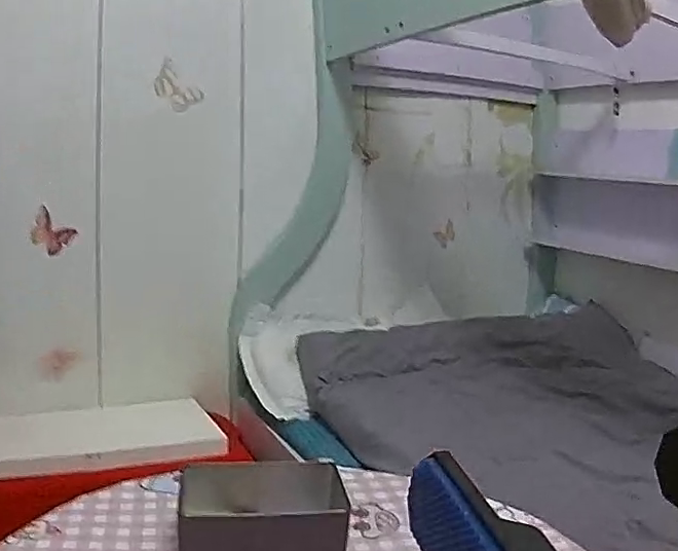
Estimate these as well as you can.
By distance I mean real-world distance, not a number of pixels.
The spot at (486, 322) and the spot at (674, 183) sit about 0.7 m from each other.
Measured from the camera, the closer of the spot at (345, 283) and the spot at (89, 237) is the spot at (89, 237).
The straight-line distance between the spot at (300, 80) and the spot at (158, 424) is 1.0 m.
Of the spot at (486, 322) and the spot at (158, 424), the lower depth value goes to the spot at (158, 424).
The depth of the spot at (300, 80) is 1.8 m.
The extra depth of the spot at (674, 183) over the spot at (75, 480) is 0.3 m.
